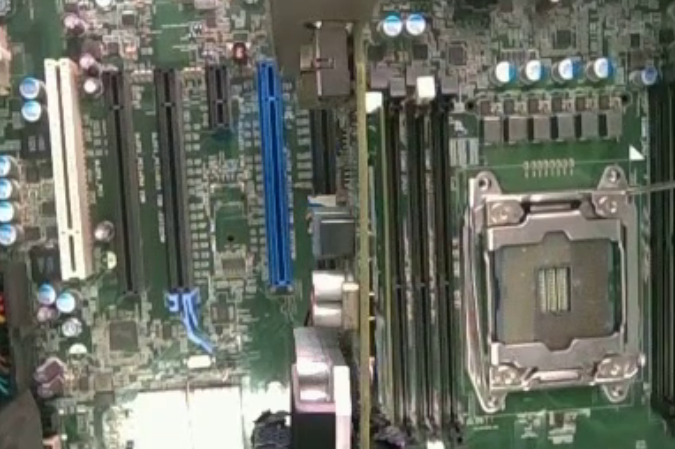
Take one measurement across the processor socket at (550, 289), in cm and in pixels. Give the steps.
True size ≈ 8.3 cm
Edge pixels: (547, 194), (555, 388)
Size in pixels = √((555 − 547)² + (388 − 194)²) = 194 px
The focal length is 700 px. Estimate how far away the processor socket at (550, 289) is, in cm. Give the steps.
Depth = focal length × true size / size in pixels = 700 × 8.3 / 194 = 29.9 cm
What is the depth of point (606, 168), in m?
0.293
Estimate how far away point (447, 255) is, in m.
0.291
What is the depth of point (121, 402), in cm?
29.2
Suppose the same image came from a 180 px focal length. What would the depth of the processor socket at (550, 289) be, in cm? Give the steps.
Depth = focal length × true size / size in pixels = 180 × 8.3 / 194 = 7.7 cm
